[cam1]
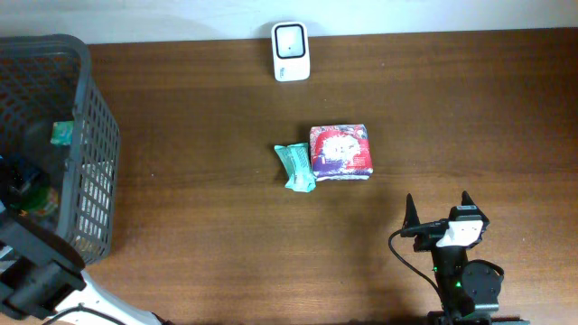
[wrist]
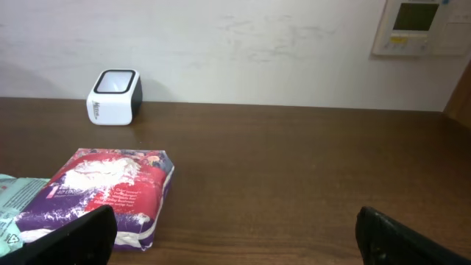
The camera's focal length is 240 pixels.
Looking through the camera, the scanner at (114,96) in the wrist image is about 49 centimetres away.
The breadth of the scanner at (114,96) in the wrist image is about 11 centimetres.
